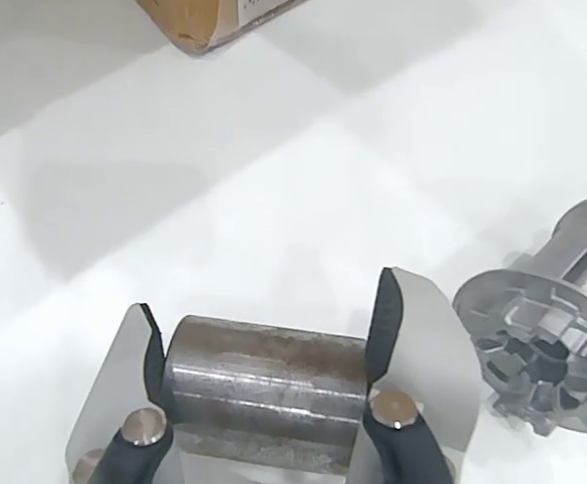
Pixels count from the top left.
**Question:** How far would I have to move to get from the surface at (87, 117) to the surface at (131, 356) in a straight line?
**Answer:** Best guess: 13.2cm.

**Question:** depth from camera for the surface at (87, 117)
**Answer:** Looks like 19.8cm.

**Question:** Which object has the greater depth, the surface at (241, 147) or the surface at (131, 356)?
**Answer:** I think the surface at (241, 147).

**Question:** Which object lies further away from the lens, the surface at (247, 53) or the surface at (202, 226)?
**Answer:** That would be the surface at (247, 53).

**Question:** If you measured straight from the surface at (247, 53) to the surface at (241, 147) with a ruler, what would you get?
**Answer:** 4.9cm or so.

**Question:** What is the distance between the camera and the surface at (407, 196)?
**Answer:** Looks like 18.7cm.

